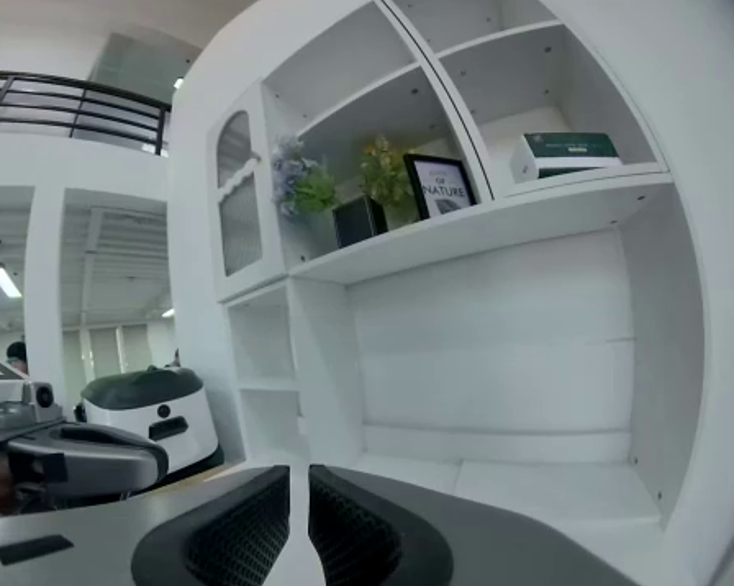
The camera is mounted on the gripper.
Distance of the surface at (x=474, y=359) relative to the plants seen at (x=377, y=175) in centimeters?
48.0
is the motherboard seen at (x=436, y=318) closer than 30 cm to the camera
No motherboard in this image
